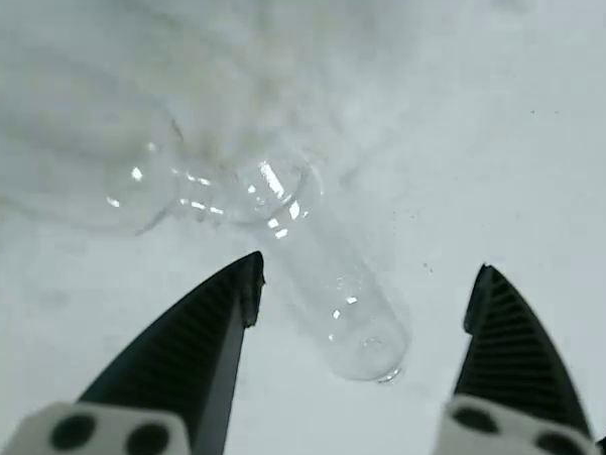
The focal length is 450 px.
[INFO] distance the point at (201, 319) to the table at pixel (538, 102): 16 cm
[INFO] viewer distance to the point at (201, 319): 11 cm
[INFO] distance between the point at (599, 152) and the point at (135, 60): 20 cm
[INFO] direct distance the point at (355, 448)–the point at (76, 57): 23 cm
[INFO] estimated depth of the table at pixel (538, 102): 18 cm
